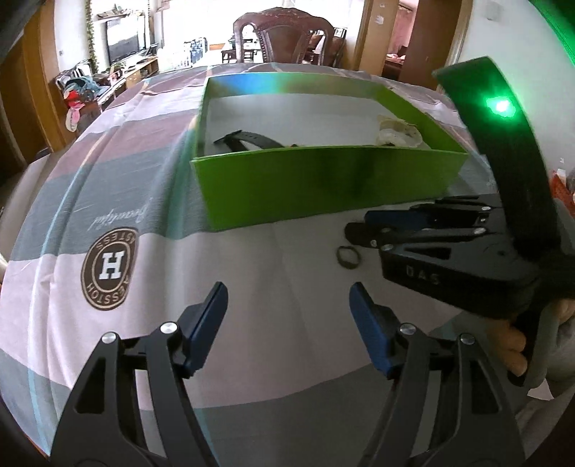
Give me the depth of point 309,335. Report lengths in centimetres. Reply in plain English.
From where the picture was taken, point 309,335 is about 13.5cm away.

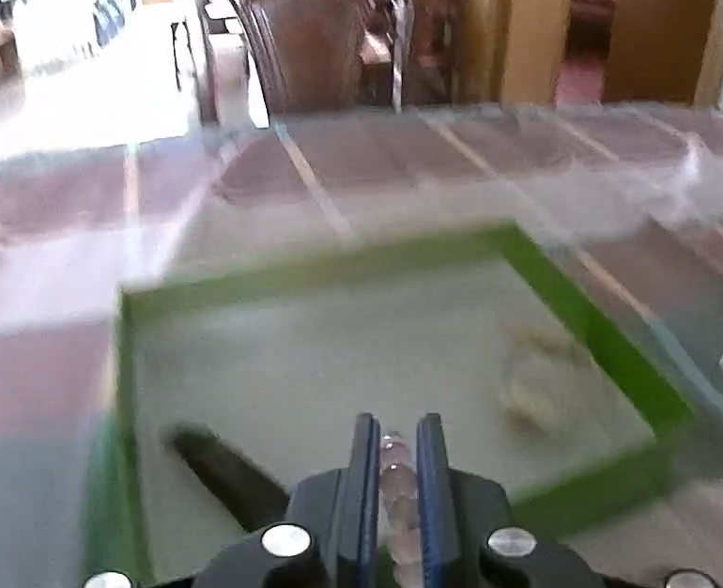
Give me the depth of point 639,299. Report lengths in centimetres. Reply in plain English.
From where the picture was taken, point 639,299 is about 45.7cm away.

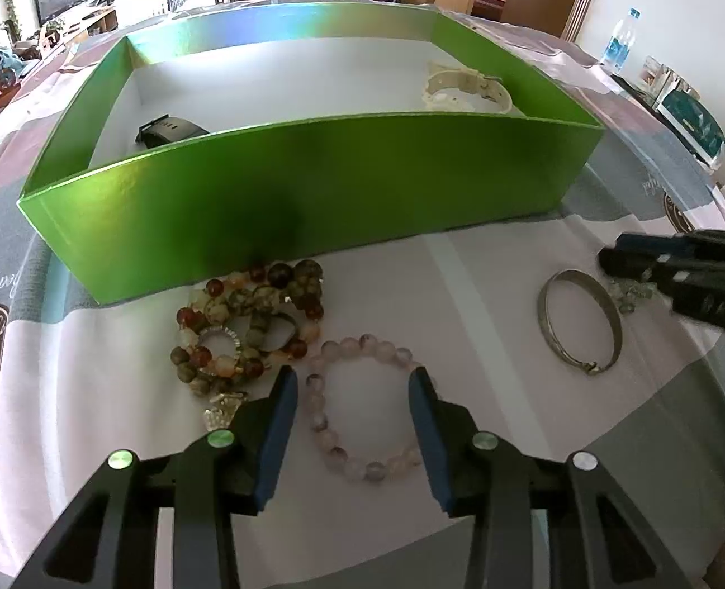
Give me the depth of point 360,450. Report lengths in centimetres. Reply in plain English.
From where the picture was taken, point 360,450 is about 11.8cm away.

